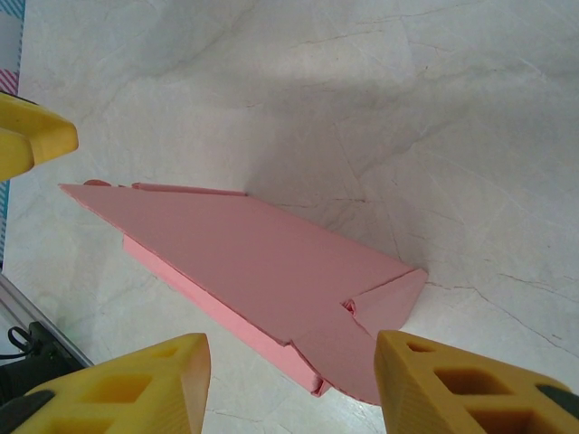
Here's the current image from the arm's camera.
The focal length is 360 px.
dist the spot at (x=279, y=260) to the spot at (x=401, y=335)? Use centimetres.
roughly 8.2 centimetres
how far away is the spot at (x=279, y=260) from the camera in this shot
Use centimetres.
Its depth is about 16.1 centimetres.
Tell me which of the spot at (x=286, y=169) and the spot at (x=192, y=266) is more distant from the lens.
That would be the spot at (x=286, y=169).
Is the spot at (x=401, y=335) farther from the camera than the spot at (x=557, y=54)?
no
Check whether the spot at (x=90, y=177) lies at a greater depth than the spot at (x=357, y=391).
yes
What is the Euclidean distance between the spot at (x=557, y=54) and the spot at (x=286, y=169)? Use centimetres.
I get 17.1 centimetres.
